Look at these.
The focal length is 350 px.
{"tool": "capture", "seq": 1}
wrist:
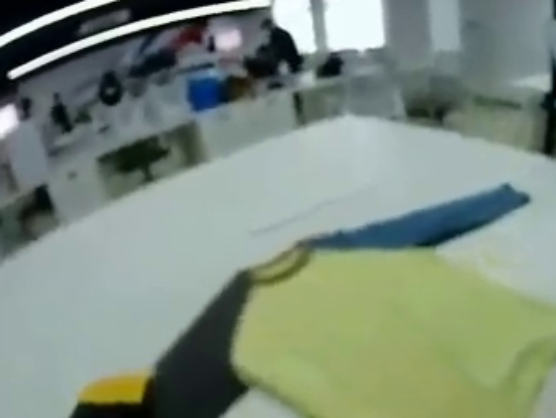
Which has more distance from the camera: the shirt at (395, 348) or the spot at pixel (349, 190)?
spot at pixel (349, 190)

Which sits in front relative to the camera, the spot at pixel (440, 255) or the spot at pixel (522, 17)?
spot at pixel (440, 255)

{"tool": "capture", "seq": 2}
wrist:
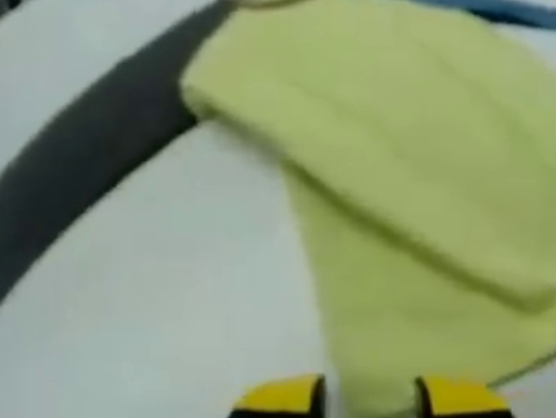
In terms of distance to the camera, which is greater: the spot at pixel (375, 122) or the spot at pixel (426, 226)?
spot at pixel (375, 122)

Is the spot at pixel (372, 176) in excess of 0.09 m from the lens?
Yep.

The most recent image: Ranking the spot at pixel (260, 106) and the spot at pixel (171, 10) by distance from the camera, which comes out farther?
spot at pixel (171, 10)

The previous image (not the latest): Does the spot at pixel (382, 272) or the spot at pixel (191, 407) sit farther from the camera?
spot at pixel (382, 272)

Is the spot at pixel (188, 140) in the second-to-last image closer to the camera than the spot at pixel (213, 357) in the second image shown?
Nope.

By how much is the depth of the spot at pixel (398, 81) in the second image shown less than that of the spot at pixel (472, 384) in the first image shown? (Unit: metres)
0.045

